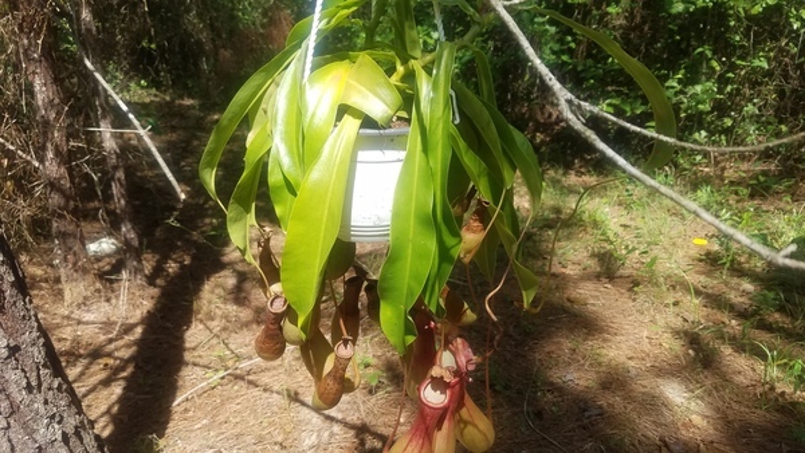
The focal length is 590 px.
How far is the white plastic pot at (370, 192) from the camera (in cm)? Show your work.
Endpoints: (383, 129), (363, 242)
Actual size ≈ 17.1 cm
Size in the image = √((383 − 363)² + (242 − 129)²) = 115 px
Depth = focal length × actual size / size in the image = 590 × 17.1 / 115 = 87.7 cm
